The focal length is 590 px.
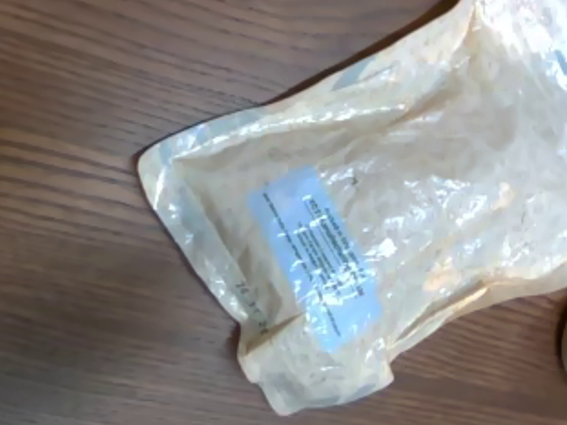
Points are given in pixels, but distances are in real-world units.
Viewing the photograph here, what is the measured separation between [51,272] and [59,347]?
34 mm

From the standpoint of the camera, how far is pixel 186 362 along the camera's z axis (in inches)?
10.72

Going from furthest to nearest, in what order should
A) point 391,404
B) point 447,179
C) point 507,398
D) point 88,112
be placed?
1. point 507,398
2. point 391,404
3. point 447,179
4. point 88,112

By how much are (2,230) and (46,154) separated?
0.04 m

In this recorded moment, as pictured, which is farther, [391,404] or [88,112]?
[391,404]

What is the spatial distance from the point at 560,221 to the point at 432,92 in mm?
87

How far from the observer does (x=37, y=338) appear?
0.25 m

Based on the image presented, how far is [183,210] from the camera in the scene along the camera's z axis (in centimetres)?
26.2

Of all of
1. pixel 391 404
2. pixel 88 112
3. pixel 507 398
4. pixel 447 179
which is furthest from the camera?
pixel 507 398

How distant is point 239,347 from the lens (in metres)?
0.27

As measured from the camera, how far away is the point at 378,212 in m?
0.27

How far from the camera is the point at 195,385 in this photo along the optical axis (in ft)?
0.90

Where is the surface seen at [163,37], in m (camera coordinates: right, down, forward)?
(-0.054, -0.078, 0.262)

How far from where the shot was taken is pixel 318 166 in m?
0.27

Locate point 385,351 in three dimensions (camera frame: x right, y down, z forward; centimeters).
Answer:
(4.6, 6.3, 27.3)

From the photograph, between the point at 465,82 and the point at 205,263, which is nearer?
the point at 205,263

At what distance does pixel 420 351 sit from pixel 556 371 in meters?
0.09

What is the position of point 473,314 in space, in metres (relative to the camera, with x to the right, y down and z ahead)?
(0.098, 0.053, 0.318)

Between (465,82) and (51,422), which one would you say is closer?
(51,422)

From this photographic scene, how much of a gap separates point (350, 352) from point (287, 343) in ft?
0.10

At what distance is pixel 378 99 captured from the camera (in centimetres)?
27.8

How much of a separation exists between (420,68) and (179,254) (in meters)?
0.14

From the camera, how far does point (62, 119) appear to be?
25.0cm
